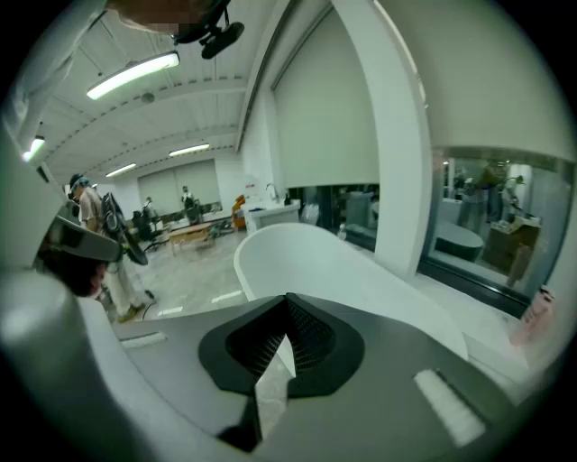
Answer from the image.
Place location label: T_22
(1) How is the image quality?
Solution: Blurry, with dark fisheye corners
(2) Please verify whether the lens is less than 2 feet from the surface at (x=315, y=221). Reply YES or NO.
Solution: NO
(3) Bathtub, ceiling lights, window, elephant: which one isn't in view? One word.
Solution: Elephant
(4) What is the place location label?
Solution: The place location label is T_22.
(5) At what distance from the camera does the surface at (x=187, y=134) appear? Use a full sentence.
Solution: The camera's distance to the surface at (x=187, y=134) comes out to 8.7 feet.
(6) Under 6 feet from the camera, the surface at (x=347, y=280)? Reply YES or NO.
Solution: YES
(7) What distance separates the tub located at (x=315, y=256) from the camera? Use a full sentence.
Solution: The tub located at (x=315, y=256) has a depth from the camera of 3.4 feet.
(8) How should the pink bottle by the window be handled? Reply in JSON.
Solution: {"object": "pink bottle", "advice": "Grip it gently around the body and keep it upright"}
